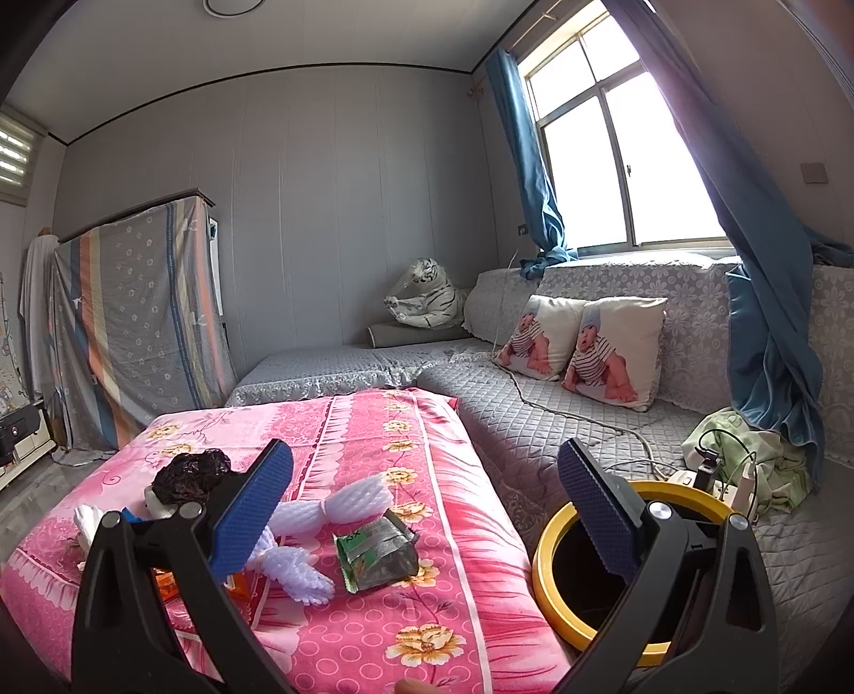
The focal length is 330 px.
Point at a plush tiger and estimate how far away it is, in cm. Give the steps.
Location: (434, 302)
Edge pixels: (402, 276), (452, 326)
Size in pixels = √((452 − 402)² + (326 − 276)²) = 71 px
Actual size ≈ 51.2 cm
Distance = focal length × actual size ÷ size in pixels = 330 × 51.2 ÷ 71 = 238.0 cm
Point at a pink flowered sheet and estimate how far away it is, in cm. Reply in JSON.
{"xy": [464, 625], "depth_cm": 18.1}
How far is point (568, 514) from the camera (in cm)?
33.4
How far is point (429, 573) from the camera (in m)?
0.240
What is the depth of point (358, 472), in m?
0.427
